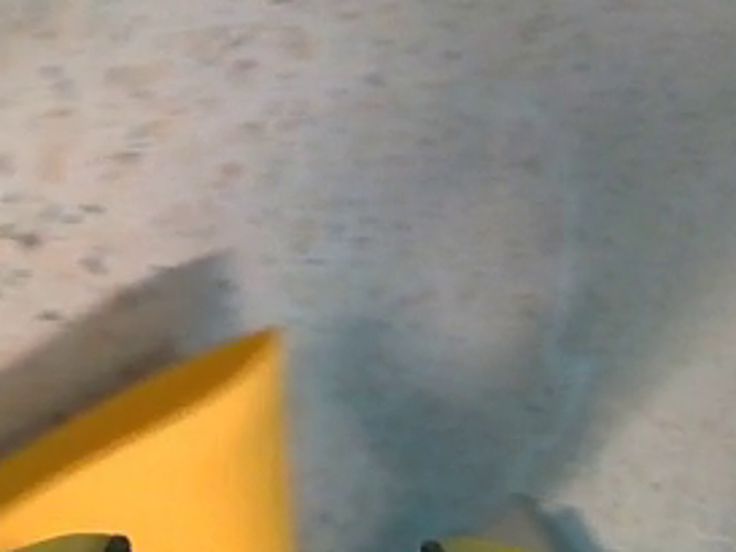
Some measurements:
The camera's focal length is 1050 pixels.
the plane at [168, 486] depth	156 mm.
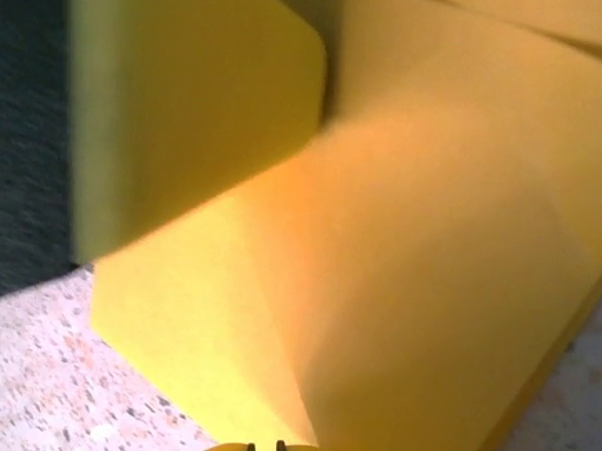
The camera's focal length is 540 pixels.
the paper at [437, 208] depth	73 mm.
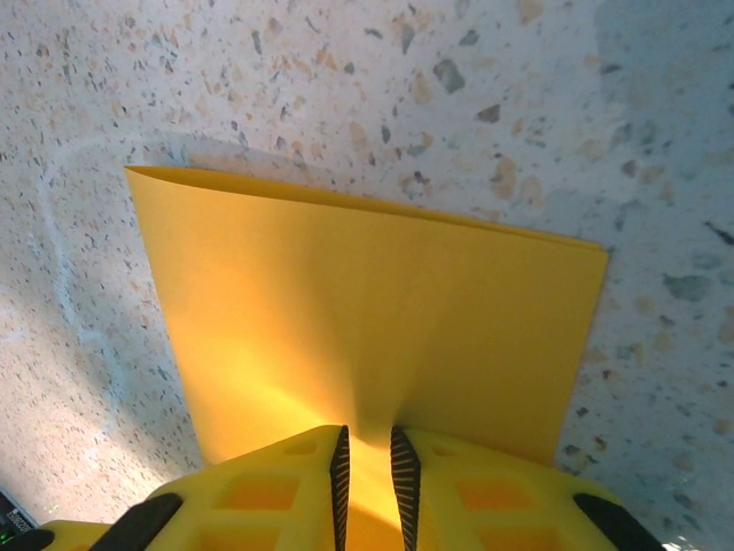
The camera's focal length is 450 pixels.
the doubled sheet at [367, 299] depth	79 mm.
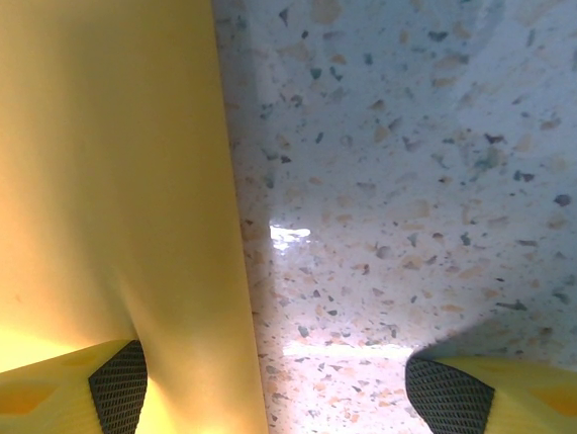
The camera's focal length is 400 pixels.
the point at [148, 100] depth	65 mm.
